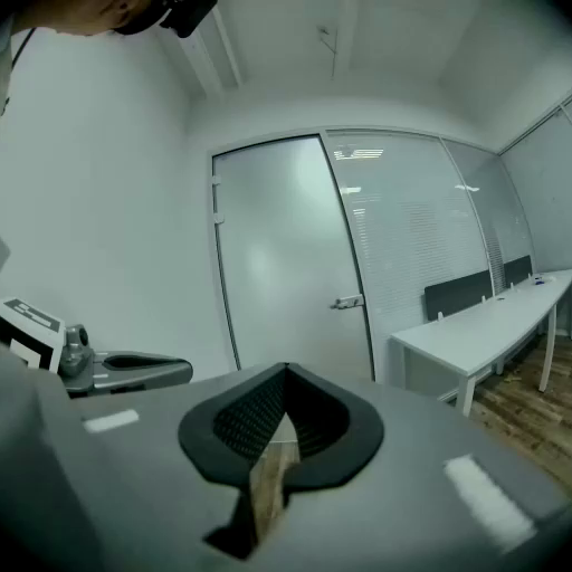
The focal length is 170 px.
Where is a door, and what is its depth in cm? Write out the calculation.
Location: (285, 257)
Opposite edges: (219, 276), (354, 251)
Size in the image = √((354 - 219)² + (276 - 251)²) = 137 px
Physical size ≈ 86.0 cm
Depth = focal length · physical size / size in the image = 170 · 86.0 / 137 = 106.7 cm
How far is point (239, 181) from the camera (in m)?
1.060
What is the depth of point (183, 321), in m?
0.895
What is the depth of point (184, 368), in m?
0.140
